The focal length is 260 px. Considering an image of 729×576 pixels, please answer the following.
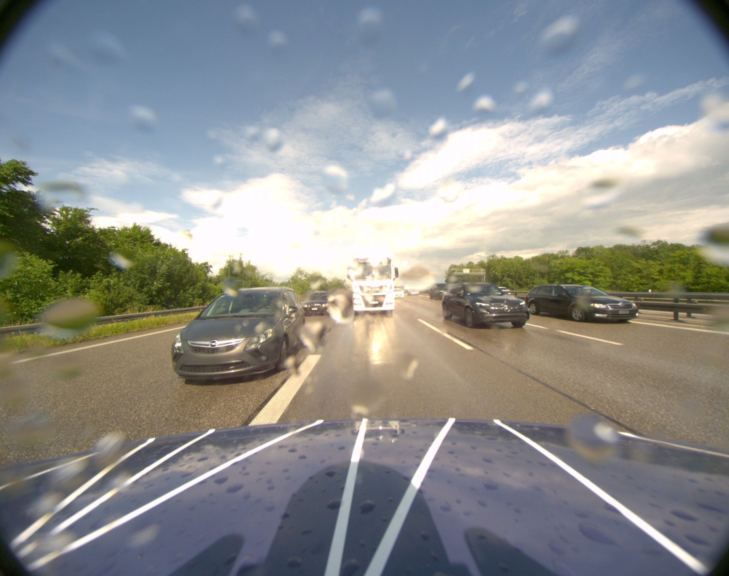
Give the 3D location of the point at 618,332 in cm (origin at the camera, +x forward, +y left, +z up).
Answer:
(828, -816, -134)

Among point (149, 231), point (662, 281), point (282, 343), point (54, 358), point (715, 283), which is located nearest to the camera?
point (282, 343)

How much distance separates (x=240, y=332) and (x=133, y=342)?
25.5ft

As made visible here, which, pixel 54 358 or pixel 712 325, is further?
pixel 712 325

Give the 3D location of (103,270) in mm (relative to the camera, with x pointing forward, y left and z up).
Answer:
(18579, 19034, 1444)

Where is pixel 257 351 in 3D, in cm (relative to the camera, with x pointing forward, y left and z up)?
(427, 182, -102)

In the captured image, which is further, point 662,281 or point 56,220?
point 662,281

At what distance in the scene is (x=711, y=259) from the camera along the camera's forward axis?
41626mm

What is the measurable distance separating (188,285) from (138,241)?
8.26m

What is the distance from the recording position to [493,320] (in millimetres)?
8886

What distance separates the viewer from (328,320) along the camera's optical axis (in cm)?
1344

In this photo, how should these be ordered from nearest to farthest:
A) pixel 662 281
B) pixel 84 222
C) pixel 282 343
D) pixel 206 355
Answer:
1. pixel 206 355
2. pixel 282 343
3. pixel 84 222
4. pixel 662 281

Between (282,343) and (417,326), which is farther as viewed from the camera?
(417,326)

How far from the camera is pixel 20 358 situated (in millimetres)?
7376

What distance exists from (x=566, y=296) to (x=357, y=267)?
1019 cm

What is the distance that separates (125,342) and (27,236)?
470 inches

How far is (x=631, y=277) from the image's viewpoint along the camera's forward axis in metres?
46.3

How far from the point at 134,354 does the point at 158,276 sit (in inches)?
469

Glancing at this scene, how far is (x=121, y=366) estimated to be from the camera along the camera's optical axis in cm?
614

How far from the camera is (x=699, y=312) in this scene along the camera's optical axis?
27.8 feet

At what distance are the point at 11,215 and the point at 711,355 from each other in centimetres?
2600

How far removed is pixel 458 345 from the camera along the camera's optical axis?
23.2ft

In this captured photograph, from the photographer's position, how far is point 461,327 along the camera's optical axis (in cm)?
1013
